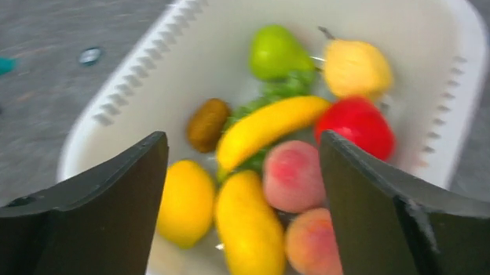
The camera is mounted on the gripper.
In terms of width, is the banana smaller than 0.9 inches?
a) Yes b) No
b
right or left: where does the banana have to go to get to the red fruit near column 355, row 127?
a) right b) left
a
